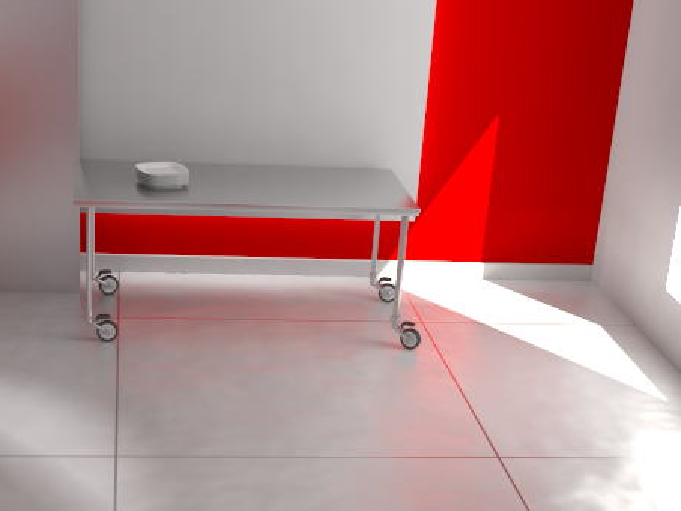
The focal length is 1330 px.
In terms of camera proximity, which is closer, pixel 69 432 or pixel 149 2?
pixel 69 432

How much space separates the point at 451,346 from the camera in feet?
20.9

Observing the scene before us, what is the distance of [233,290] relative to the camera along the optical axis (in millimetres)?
6897

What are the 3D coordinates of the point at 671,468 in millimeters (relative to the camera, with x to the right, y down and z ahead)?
(1310, 843, 5275)

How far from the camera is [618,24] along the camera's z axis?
23.2 feet

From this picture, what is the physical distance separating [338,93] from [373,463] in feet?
7.28

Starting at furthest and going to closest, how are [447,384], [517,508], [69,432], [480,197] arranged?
1. [480,197]
2. [447,384]
3. [69,432]
4. [517,508]

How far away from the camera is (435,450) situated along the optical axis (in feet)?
17.3

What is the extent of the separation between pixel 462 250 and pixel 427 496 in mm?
2629

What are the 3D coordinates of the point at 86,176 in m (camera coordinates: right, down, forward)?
(-1.18, -0.36, 6.22)

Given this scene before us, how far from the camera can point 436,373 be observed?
603cm

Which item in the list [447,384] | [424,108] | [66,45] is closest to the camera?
[447,384]

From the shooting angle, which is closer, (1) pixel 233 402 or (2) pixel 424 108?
(1) pixel 233 402

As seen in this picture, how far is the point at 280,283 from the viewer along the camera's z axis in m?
7.06

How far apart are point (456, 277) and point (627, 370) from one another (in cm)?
138

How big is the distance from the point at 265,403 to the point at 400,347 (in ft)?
3.14

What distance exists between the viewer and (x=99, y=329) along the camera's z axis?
6071 millimetres

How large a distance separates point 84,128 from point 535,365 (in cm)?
245

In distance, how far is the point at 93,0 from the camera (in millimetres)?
6342

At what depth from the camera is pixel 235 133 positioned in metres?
6.63

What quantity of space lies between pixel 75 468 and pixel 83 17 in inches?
95.0

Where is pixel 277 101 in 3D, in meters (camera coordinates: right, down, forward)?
(-0.31, -0.75, 6.62)

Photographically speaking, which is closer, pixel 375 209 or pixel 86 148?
pixel 375 209
